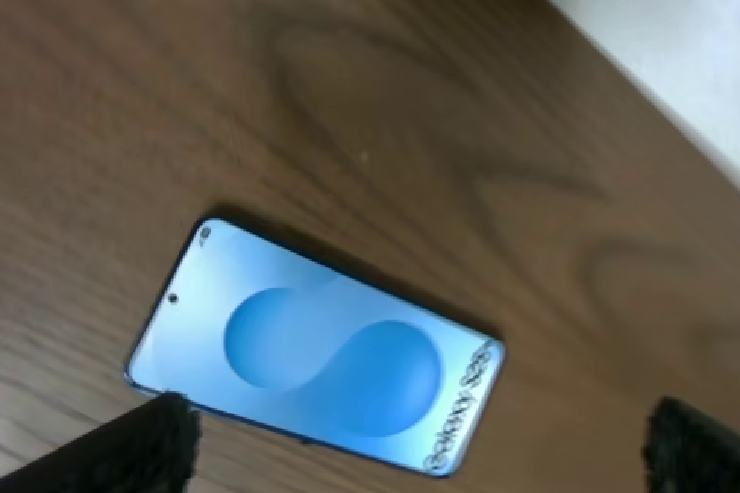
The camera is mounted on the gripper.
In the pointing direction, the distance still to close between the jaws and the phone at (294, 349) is 97 mm.
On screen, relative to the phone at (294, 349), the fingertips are lower.
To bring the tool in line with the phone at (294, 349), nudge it left.
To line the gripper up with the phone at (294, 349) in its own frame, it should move 54 mm to the left and 57 mm down.
